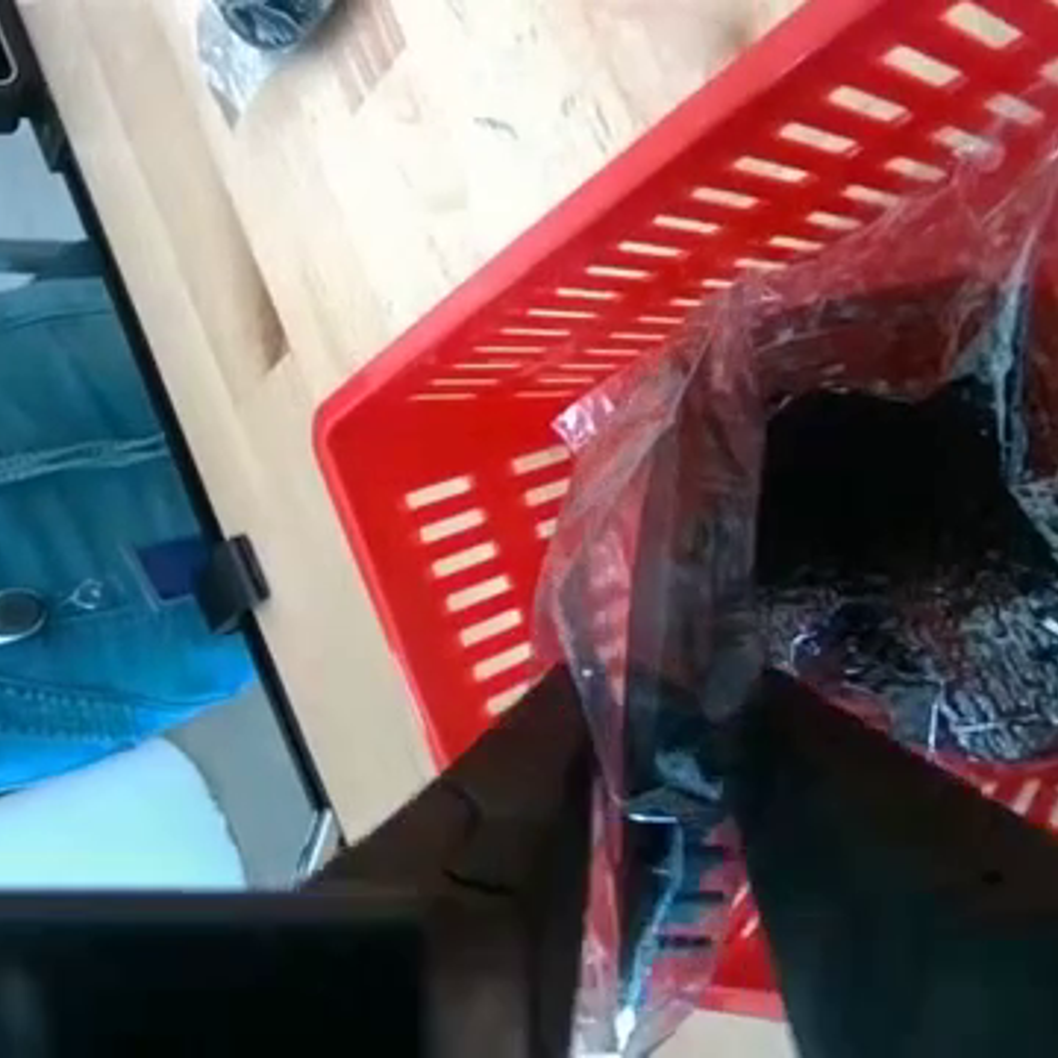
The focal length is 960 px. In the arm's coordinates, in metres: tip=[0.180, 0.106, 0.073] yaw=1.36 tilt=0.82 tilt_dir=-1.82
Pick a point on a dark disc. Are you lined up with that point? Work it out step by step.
Dark disc: pixel (941, 545)
Going straight down, the gripper lands at: (867, 600)
Offset right in the image ≈ 0.010 m
Offset up in the image ≈ 0.010 m
Image right, in the arm's axes = (cos(yaw), sin(yaw)) = (cos(1.36), sin(1.36)) = (0.209, 0.978)
Image up, in the arm's axes = (-sin(yaw), cos(yaw)) = (-0.978, 0.209)
Move = offset right × image right + offset up × image up = 0.010 × (0.209, 0.978) + 0.010 × (-0.978, 0.209) = (-0.008, 0.012) m
Goal = tip + move = (0.180, 0.106) + (-0.008, 0.012) = (0.172, 0.118) m
Distance to move = √((-0.008)² + 0.012²) = 0.014 m
Lined up (within 0.02 m)? 0.014 < 0.02, so yes
